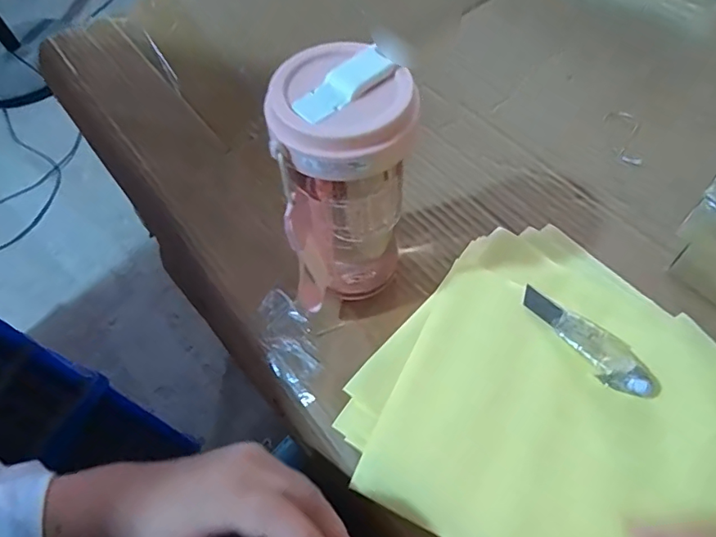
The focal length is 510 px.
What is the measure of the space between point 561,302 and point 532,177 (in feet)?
0.42

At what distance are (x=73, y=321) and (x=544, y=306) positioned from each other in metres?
1.23

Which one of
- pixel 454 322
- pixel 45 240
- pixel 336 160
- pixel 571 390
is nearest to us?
pixel 336 160

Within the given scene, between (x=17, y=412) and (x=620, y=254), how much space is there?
700 millimetres

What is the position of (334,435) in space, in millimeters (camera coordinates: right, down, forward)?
(-16, 115, 349)

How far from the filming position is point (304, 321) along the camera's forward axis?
389 mm

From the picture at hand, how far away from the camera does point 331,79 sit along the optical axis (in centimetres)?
27.7

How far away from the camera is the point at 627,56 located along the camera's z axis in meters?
0.52

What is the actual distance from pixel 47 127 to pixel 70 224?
0.53 meters

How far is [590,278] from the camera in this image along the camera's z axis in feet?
1.29

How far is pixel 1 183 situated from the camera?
160.2 centimetres

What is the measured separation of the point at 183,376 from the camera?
1.18m

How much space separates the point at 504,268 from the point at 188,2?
500 mm

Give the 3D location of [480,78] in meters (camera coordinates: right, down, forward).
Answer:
(0.129, -0.199, 0.530)

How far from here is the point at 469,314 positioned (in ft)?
1.25

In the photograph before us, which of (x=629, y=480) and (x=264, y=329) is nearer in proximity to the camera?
(x=629, y=480)

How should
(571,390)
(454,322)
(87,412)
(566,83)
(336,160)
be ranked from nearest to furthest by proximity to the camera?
1. (336,160)
2. (571,390)
3. (454,322)
4. (566,83)
5. (87,412)

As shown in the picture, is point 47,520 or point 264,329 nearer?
point 47,520

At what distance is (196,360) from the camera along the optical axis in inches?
47.18

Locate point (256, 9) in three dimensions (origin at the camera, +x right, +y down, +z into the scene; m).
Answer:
(-0.120, -0.306, 0.599)

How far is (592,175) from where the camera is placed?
0.45m

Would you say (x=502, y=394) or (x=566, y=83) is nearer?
(x=502, y=394)

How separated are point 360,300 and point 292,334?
0.194 ft
